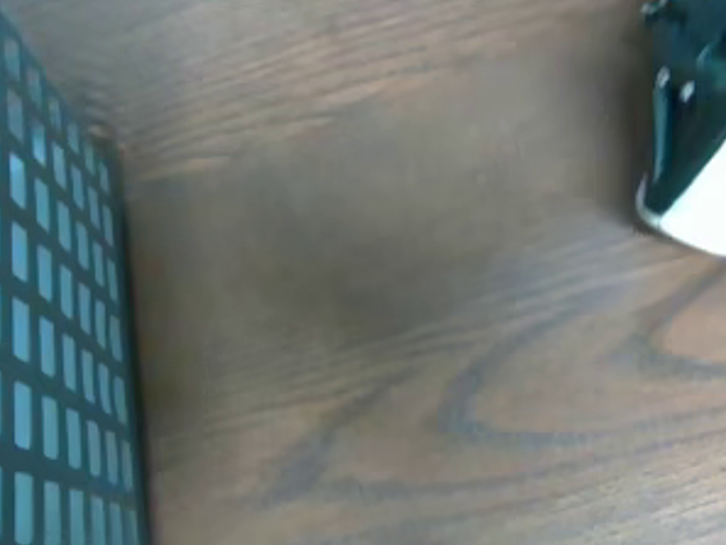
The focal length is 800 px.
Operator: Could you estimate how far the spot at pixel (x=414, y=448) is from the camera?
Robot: The spot at pixel (x=414, y=448) sits about 44 cm away.
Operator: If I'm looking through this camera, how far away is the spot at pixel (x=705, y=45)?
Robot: I'd say 34 cm.
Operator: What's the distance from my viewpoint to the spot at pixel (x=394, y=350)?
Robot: It's roughly 46 cm from the lens.
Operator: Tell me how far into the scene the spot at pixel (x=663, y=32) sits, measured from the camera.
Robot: 36 cm, roughly.
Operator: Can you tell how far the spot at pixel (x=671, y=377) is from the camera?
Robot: Maybe 43 cm.
